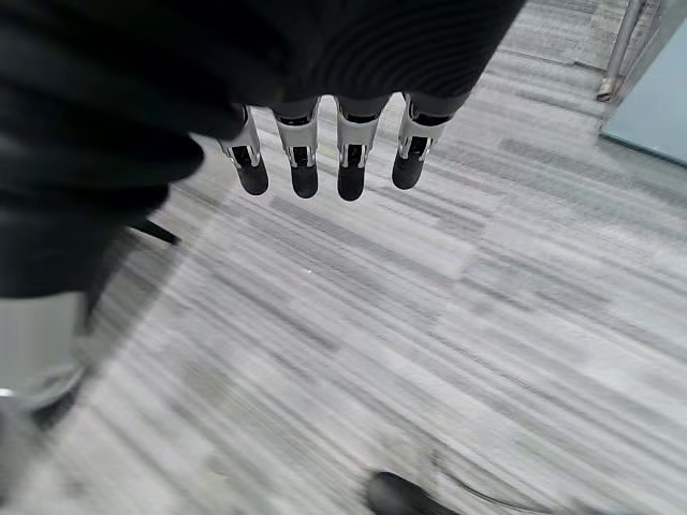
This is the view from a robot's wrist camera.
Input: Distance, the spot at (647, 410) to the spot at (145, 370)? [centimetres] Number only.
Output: 85.7
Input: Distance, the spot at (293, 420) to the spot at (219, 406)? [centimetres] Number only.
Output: 14.9
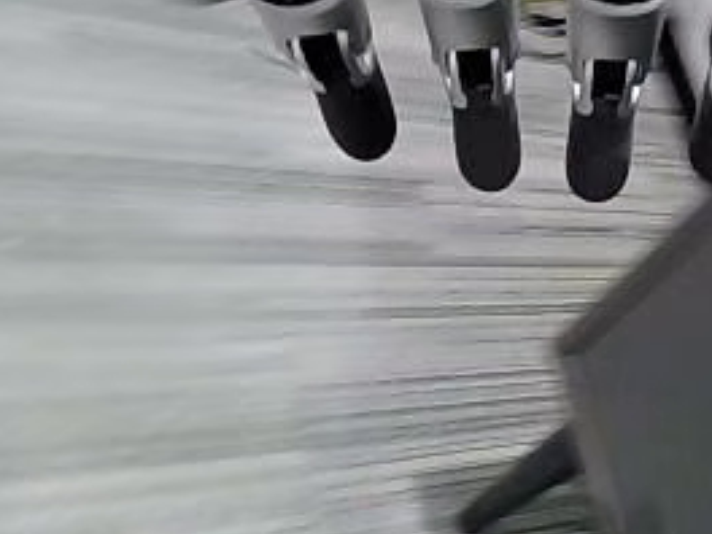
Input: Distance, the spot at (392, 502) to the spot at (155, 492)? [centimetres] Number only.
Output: 16.3
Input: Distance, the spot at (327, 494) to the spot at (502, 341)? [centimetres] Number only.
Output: 22.6
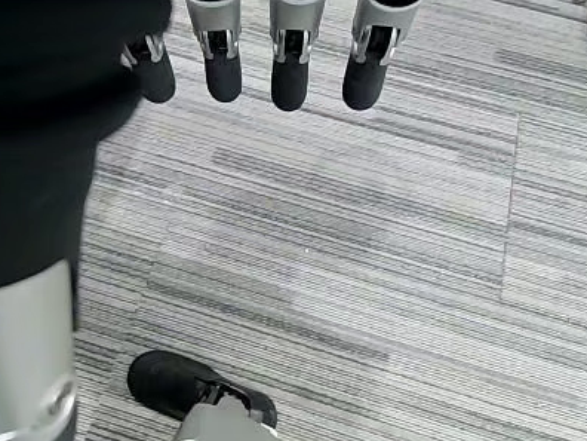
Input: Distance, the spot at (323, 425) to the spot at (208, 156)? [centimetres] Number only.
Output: 37.2
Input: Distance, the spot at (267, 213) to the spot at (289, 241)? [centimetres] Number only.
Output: 4.9
